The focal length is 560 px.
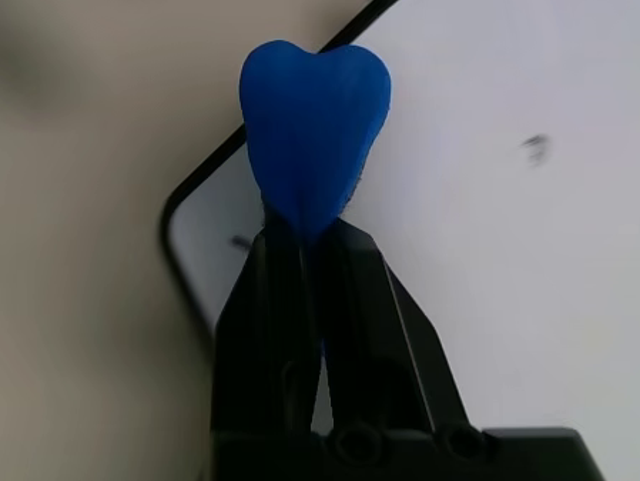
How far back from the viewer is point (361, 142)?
11.1 cm

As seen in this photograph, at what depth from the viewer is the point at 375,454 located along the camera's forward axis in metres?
0.067

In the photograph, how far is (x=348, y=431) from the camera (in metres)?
0.069

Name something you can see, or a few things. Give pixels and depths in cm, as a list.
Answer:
- blue eraser [315,137]: 11.4 cm

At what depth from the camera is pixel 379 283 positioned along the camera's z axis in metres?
0.100

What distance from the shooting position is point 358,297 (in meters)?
0.097

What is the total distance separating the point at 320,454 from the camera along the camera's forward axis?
0.066 meters

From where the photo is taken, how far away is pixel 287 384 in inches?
3.14

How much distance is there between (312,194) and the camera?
0.377 feet

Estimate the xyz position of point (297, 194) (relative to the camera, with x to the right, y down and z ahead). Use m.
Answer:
(-0.005, -0.009, 0.116)
